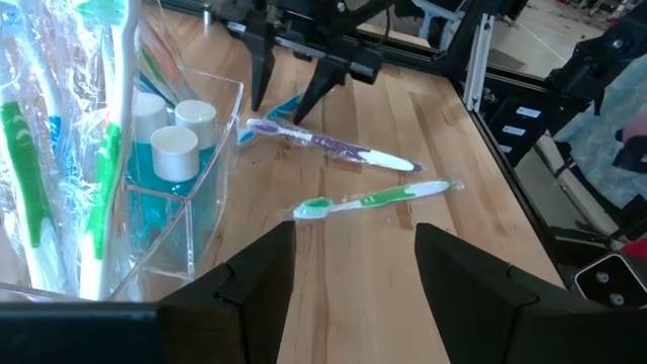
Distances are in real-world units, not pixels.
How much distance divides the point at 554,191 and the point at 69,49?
247.8 centimetres

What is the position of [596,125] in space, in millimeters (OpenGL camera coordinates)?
(1691, 368, -2017)

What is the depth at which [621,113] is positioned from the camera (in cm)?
187.6

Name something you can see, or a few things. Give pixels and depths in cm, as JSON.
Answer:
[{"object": "green-and-white toothbrush", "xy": [369, 200], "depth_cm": 30.4}]

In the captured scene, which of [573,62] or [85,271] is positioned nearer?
[85,271]

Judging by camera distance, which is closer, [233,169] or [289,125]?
[233,169]

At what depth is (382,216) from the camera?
299 millimetres

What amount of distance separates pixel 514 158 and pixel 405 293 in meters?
0.57

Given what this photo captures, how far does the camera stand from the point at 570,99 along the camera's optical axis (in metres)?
0.60

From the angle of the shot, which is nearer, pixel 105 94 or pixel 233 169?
pixel 105 94

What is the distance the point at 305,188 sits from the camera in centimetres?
30.2

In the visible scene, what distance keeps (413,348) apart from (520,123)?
1.863ft

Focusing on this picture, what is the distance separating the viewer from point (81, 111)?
0.12m

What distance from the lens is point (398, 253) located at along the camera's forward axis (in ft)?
0.90

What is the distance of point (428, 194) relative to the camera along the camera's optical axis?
33.4 centimetres

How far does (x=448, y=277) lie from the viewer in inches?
3.26

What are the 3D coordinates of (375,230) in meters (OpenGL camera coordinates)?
(0.043, -0.039, -0.286)

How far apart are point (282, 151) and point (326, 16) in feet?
0.45
